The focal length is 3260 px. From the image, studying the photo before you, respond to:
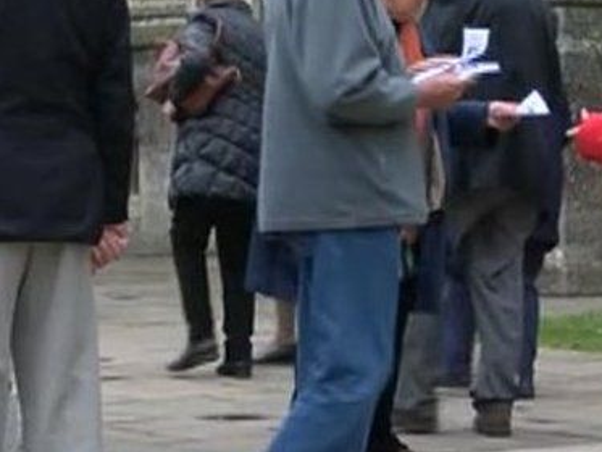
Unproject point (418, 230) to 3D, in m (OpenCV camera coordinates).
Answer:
(0.38, 0.01, 10.59)

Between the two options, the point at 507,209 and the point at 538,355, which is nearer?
the point at 507,209

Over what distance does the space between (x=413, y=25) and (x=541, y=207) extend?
42.4 inches

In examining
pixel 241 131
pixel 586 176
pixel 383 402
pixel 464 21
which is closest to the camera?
pixel 383 402

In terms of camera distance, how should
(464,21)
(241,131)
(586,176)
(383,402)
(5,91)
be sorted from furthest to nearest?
1. (586,176)
2. (241,131)
3. (464,21)
4. (383,402)
5. (5,91)

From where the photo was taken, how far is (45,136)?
7.81 meters

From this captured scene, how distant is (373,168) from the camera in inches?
323

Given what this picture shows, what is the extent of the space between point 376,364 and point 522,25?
3.75 meters

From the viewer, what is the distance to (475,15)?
38.3ft

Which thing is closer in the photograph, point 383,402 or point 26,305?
point 26,305

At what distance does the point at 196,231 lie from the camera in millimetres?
14139

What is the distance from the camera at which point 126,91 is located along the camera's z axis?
797cm

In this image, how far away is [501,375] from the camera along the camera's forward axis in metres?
11.3

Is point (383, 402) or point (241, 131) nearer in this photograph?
point (383, 402)

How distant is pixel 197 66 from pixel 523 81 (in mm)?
2592

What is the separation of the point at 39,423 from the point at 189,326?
627 centimetres

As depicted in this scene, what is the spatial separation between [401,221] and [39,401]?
1027 mm

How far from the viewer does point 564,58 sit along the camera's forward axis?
19713mm

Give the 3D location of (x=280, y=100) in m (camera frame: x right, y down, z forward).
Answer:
(-0.05, -0.32, 8.27)

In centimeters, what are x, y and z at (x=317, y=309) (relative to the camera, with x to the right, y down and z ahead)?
(4, 21, 818)

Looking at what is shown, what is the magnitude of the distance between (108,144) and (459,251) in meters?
3.73

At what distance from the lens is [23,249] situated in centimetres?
785

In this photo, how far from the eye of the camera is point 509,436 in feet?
37.1
